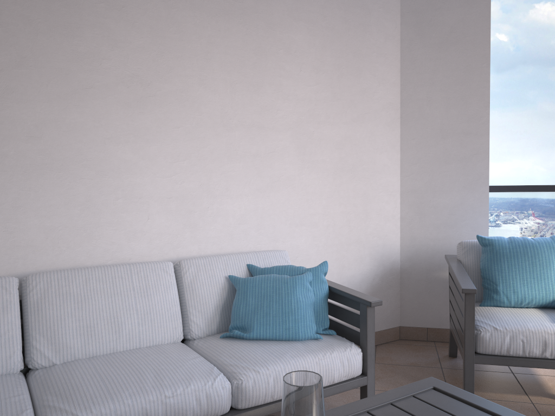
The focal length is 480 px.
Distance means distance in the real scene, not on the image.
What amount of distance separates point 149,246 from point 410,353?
1856mm

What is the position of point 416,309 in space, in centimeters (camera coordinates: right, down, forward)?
(99, 73, 343)

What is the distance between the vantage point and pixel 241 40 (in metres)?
2.71

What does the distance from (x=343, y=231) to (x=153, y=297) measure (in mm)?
1391

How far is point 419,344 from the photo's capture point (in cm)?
337

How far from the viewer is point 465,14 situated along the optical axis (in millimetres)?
3258

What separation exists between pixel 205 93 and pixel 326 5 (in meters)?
1.04

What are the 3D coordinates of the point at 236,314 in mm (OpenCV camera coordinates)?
(-196, 503, 2269)

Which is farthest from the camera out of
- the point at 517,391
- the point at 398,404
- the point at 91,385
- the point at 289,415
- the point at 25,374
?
the point at 517,391

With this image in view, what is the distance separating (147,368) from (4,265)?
0.84 metres

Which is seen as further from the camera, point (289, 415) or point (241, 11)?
point (241, 11)

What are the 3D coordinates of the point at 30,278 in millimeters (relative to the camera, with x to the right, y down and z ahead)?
(-1043, 298, 2027)

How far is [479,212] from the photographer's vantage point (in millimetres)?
3301

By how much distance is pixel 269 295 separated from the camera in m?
2.27

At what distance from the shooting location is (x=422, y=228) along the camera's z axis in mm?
3391

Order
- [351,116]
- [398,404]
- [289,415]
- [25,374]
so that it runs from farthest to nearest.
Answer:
[351,116] → [25,374] → [398,404] → [289,415]

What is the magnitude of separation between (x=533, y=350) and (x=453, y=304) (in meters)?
0.55

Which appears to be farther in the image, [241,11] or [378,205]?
[378,205]

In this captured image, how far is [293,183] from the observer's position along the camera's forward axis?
9.62ft

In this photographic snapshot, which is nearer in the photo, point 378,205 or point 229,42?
point 229,42

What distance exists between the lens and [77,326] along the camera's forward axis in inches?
79.7

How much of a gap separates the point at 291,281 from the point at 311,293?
11 cm

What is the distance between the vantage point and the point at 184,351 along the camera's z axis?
210 centimetres
